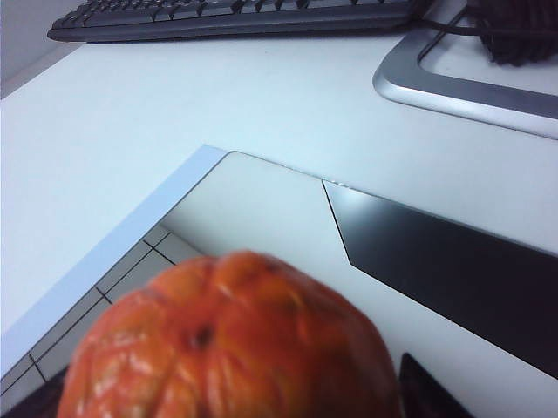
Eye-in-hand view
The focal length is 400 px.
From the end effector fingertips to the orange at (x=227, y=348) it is 3 centimeters.
